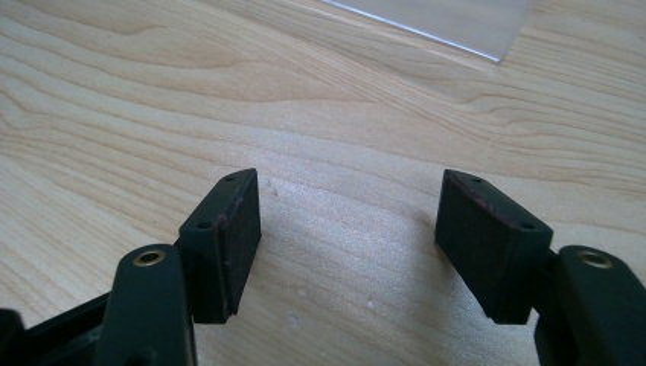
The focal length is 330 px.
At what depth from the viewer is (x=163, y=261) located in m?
0.06

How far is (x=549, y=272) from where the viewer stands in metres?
0.07

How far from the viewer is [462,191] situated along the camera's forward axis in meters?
0.09

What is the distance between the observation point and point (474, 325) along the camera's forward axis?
0.10 metres

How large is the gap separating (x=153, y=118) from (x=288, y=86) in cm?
5.8

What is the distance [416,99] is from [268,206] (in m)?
0.08

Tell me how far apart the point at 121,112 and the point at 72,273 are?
0.07 m

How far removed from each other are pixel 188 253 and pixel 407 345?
7.0cm

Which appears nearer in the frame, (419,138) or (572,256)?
(572,256)

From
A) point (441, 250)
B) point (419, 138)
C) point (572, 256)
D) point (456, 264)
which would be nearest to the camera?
point (572, 256)

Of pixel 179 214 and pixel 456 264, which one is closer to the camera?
pixel 456 264

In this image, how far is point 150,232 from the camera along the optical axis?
4.50 inches

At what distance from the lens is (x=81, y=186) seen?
123mm

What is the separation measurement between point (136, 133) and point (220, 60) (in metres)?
0.05

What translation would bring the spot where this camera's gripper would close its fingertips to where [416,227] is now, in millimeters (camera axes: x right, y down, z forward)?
(24, 9, 2)

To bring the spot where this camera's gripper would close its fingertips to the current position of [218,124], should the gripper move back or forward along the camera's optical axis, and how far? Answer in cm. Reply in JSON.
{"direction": "forward", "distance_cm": 2.4}

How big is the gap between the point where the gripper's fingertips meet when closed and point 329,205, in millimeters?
9

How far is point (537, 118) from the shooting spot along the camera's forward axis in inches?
5.36

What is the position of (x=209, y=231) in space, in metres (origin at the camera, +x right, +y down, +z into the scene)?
(-0.022, 0.009, 0.064)

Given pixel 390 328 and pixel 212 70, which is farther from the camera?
pixel 212 70

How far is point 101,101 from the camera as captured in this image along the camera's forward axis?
0.14m

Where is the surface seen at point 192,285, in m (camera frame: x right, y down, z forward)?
(-0.026, 0.021, 0.066)

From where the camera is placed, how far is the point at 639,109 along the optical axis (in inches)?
5.45

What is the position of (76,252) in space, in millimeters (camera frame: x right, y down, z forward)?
(-83, 24, 111)

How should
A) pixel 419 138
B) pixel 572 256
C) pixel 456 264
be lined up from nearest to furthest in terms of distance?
pixel 572 256 → pixel 456 264 → pixel 419 138

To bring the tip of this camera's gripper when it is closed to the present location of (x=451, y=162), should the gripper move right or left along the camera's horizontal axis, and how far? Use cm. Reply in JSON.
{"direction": "right", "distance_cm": 4.1}

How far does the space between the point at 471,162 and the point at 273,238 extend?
80 mm
